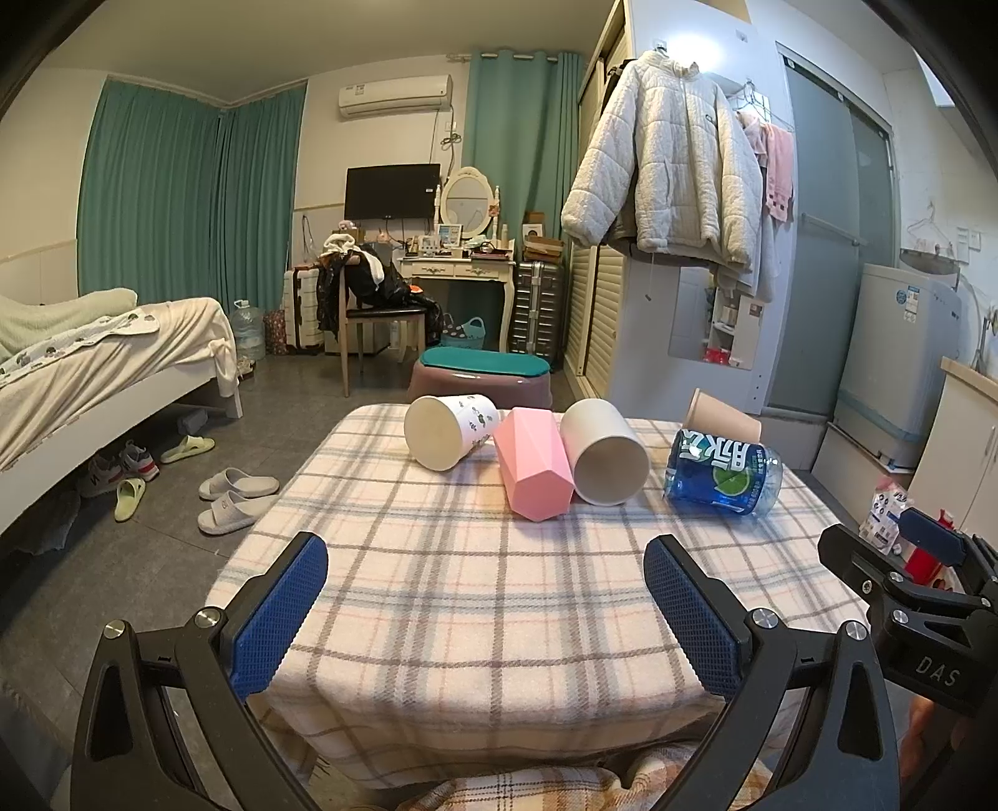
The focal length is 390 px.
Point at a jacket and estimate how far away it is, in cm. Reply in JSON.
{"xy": [667, 128], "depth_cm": 78.4}
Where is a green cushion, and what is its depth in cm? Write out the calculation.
Location: (455, 359)
Edges: (422, 355), (550, 368)
Size in pixels = sqrt((550 - 422)^2 + (368 - 355)^2) = 129 px
Physical size: about 30.6 cm
Distance = focal length * physical size / size in pixels = 390 * 30.6 / 129 = 92.5 cm
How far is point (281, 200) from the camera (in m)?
2.493
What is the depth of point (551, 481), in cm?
28.6
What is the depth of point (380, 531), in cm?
27.8
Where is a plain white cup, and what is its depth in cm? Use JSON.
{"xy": [441, 429], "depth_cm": 35.0}
